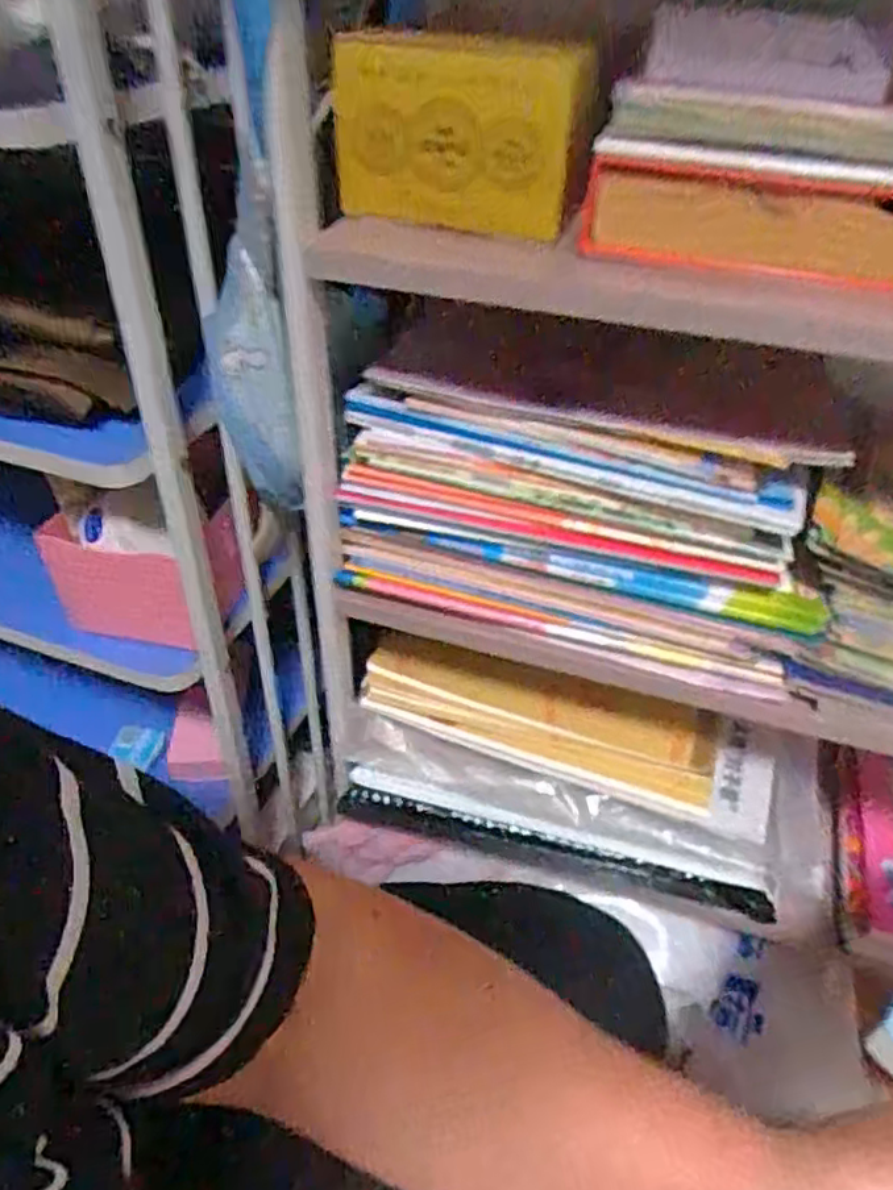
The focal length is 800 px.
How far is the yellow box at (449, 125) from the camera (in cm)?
37.8
